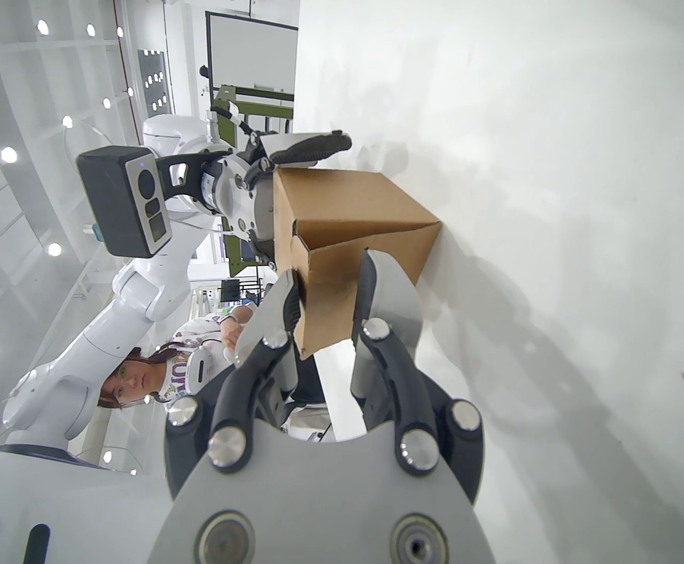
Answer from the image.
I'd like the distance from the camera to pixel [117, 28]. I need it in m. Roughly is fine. That's 3.92m.
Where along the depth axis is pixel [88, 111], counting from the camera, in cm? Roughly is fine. Depth: 396cm.
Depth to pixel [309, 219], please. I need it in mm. Its depth is about 122mm.
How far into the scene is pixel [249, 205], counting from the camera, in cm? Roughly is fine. Close to 20cm.
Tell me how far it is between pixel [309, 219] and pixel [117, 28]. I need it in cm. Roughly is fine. They're about 685cm apart.
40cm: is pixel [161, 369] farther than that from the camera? Yes
